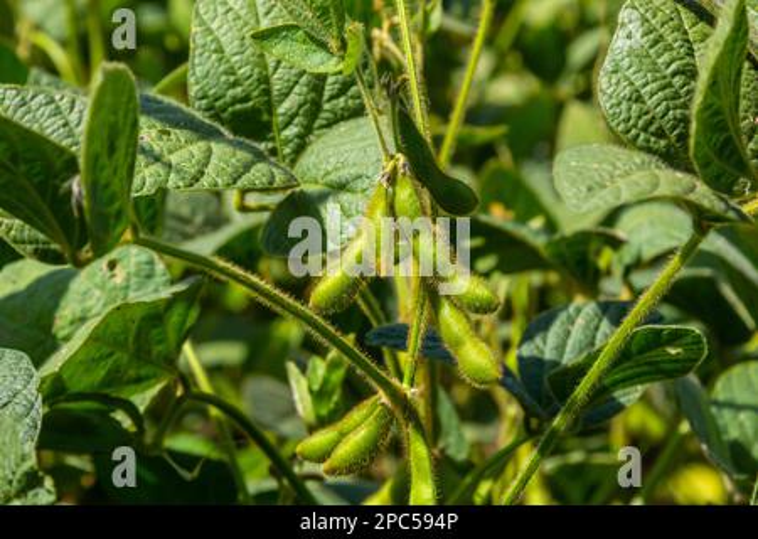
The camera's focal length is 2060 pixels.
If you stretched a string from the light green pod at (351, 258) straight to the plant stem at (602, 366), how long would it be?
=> Roughly 9.7 centimeters.
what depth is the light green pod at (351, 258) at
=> The light green pod at (351, 258) sits about 66.4 centimeters away.
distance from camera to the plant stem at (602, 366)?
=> Its depth is about 69.5 centimeters.
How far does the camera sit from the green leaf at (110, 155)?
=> Roughly 63.4 centimeters.
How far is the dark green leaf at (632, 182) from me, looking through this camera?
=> I'd estimate 62.9 centimeters.
